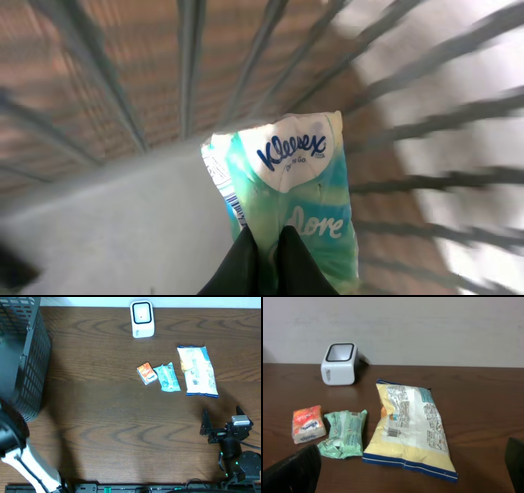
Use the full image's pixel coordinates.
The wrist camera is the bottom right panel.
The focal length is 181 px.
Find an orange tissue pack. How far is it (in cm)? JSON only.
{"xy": [307, 424], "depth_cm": 32.1}
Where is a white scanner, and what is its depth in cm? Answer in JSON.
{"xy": [339, 363], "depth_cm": 47.7}
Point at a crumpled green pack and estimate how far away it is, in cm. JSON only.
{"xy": [343, 433], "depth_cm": 29.7}
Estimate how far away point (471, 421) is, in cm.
36.6
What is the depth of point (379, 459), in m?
0.237
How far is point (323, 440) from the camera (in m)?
0.324
